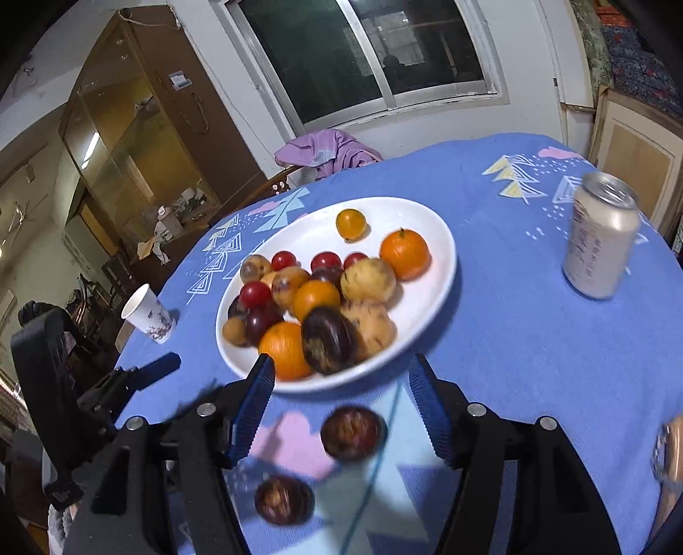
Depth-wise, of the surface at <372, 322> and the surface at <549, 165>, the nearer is the surface at <372, 322>.
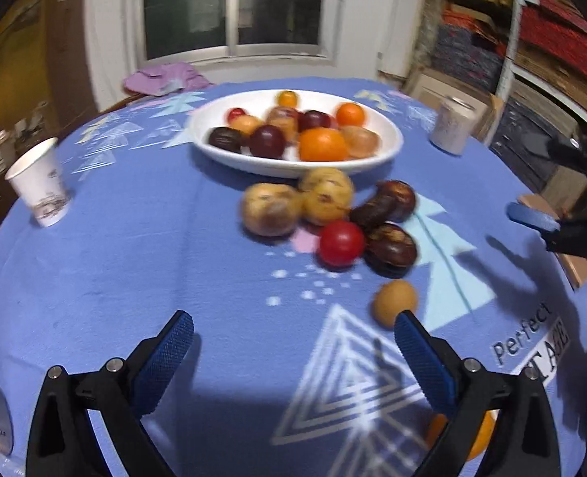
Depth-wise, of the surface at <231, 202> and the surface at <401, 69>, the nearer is the surface at <231, 202>.
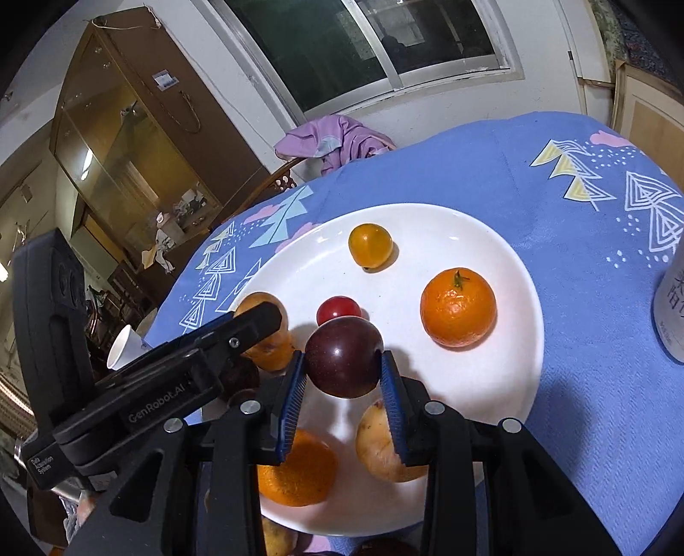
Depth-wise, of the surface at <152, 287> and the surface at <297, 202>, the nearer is the surface at <297, 202>.
